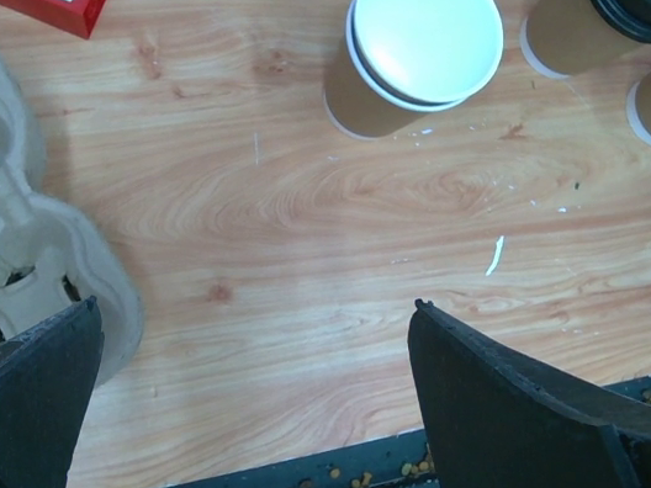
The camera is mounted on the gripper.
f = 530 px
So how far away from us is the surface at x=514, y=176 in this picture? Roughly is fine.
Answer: Approx. 17 in.
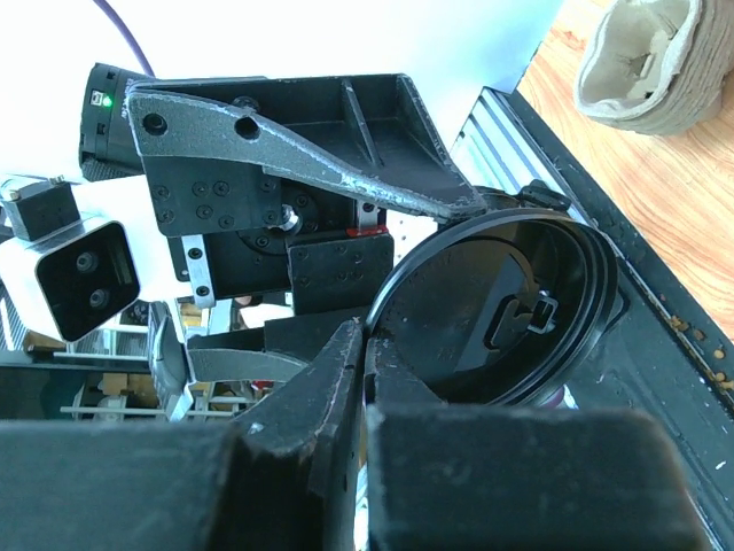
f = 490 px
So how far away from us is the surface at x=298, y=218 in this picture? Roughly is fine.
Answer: Approx. 9 in.
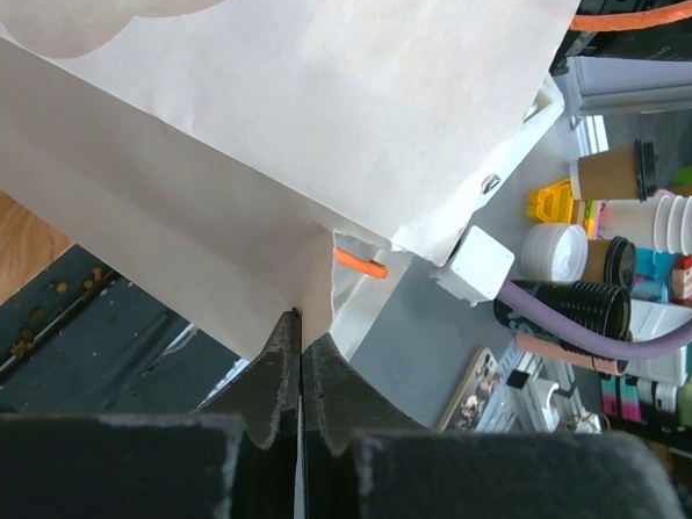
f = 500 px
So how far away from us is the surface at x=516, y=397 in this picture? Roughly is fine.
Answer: Approx. 29 in.
